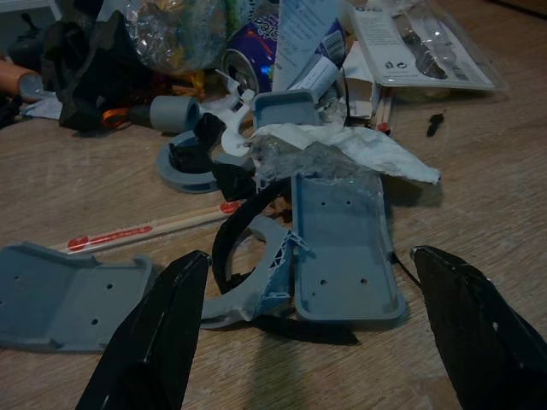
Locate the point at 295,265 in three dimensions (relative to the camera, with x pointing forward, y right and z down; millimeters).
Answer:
(179, 10, 31)

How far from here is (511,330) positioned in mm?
67

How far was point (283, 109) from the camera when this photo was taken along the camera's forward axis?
26.2 centimetres

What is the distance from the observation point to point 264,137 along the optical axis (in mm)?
196

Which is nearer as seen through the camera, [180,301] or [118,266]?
[180,301]

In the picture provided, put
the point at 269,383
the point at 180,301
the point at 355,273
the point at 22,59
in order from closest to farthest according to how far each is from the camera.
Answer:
the point at 180,301, the point at 269,383, the point at 355,273, the point at 22,59

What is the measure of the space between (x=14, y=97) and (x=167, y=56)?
19.3 centimetres

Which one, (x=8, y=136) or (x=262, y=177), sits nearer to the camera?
(x=262, y=177)

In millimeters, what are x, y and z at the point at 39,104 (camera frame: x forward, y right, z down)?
(346, -237, -100)

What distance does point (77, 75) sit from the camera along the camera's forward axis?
0.925 ft

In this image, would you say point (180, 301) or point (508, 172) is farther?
point (508, 172)

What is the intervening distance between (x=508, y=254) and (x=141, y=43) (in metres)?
0.282

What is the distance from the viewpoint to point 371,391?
13.8 centimetres

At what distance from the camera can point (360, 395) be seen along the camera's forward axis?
13.7 cm

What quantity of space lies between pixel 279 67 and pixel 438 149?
131 mm

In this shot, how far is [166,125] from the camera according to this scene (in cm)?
28.3

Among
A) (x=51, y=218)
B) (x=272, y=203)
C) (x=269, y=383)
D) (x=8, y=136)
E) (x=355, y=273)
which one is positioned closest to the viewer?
(x=269, y=383)

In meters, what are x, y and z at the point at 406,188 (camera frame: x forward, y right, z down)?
(0.224, 0.084, -0.011)

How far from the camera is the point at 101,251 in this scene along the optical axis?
0.203 meters

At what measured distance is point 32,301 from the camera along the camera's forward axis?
6.83 inches

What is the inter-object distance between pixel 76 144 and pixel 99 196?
8.4 centimetres

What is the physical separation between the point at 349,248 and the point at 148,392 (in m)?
0.136

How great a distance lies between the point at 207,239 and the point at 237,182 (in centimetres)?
4.3
